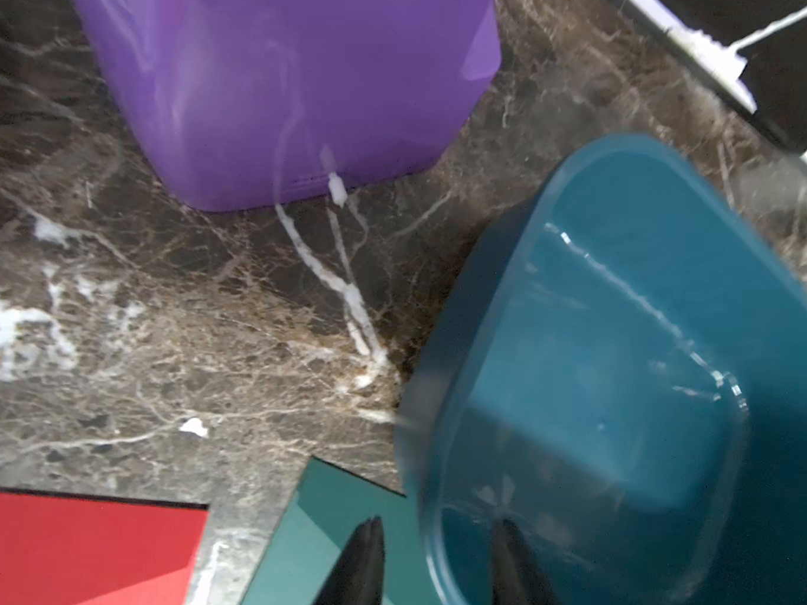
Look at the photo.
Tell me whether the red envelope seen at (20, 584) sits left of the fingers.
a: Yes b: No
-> a: Yes
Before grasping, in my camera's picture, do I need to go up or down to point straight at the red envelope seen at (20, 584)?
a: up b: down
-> b: down
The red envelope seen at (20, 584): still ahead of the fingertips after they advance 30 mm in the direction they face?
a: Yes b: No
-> b: No
